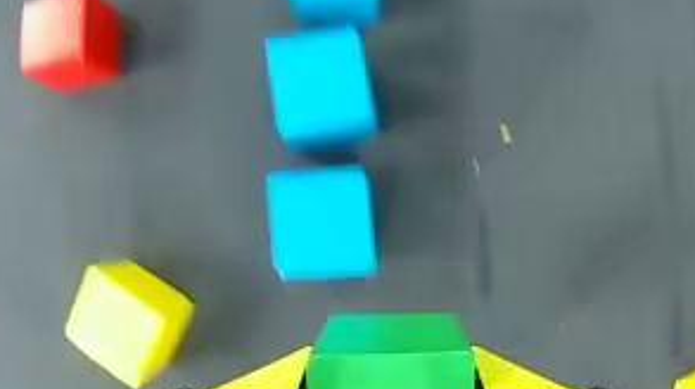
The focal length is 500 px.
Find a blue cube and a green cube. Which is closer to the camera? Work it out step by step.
Blue cube: at (316, 207), depth ≈ 15.0 cm
Green cube: at (385, 378), depth ≈ 8.3 cm
Comparison: 8.3 < 15.0
Closer: green cube
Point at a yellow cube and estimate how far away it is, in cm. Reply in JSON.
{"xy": [126, 321], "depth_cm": 14.0}
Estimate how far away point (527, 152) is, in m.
0.18
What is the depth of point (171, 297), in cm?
16.2
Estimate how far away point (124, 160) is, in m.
0.17
